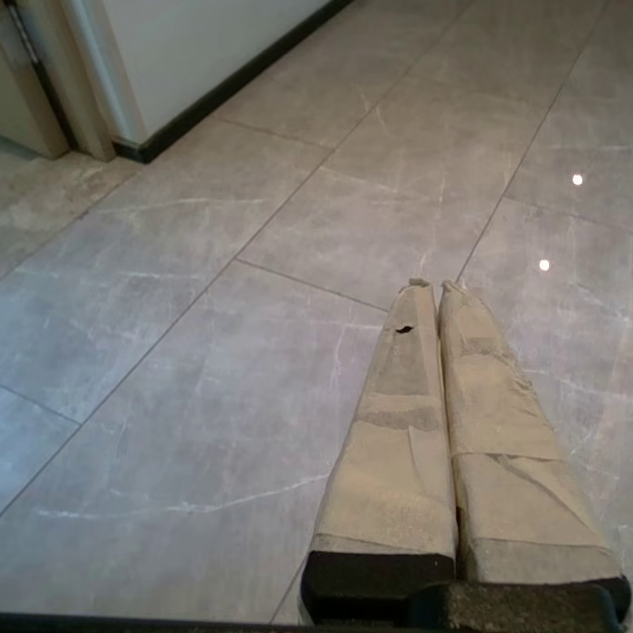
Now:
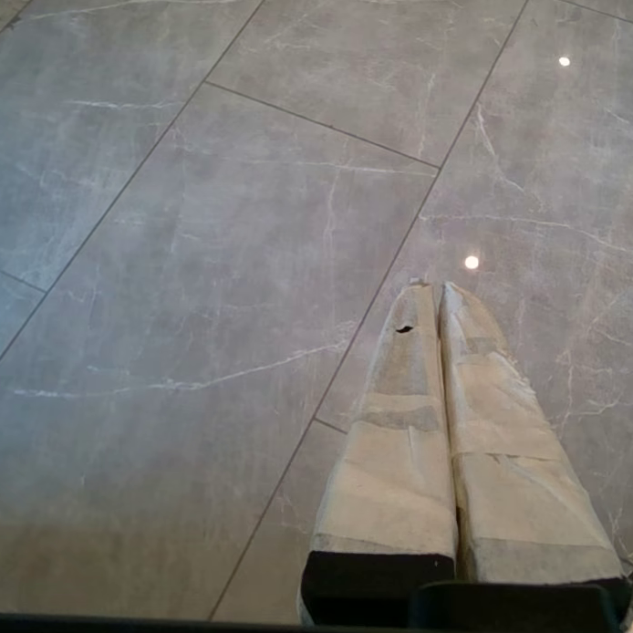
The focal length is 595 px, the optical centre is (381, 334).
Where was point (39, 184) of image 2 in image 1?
[87, 336]
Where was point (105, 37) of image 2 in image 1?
[155, 226]
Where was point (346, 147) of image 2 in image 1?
[351, 309]
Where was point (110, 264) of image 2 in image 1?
[141, 401]
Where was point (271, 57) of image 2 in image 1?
[290, 242]
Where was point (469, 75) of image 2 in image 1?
[453, 256]
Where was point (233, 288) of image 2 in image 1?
[249, 422]
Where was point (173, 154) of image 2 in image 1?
[204, 313]
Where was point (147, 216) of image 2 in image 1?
[177, 362]
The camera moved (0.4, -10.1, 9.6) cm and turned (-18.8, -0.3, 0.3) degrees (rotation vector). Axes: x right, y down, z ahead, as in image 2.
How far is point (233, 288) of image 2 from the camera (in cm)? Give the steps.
Match in image 1: (249, 422)
Lens distortion: small
Without the rotation = (249, 422) rotated by (18.8, 0.3, -0.3) degrees = (252, 226)
Shift in y = 226 - 288 = -62 px
Pixels from centre = 226 - 334 = -108 px
Depth = (focal length × move down - pixels from centre × move ahead) / shift = (595 × (-10.1) - (-108) × 9.6) / (-62) = (-6009.5 - (-1036.8)) / (-62) = -4972.7 / (-62) = 80.2 cm
